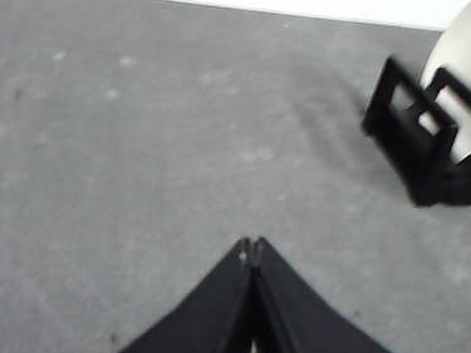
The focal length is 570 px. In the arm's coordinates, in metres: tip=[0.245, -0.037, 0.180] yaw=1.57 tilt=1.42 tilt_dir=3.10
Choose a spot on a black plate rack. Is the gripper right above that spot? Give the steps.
Black plate rack: at (425, 133)
Spot straight below the gripper: below the picture
Gap right in the picture: about 0.173 m
Gap up in the picture: about 0.319 m
Picture right, in the arm's axes = (cos(yaw), sin(yaw)) = (cos(1.57), sin(1.57)) = (0.001, 1.000)
Picture up, in the arm's axes = (-sin(yaw), cos(yaw)) = (-1.000, 0.001)
Move = gap right * picture right + gap up * picture up = 0.173 * (0.001, 1.000) + 0.319 * (-1.000, 0.001) = (-0.319, 0.173) m
Target = tip + move = (0.245, -0.037) + (-0.319, 0.173) = (-0.074, 0.136) m
Distance to move = sqrt((-0.319)^2 + 0.173^2) = 0.363 m
Lined up (within 0.02 m)? 0.363 >= 0.02, so no
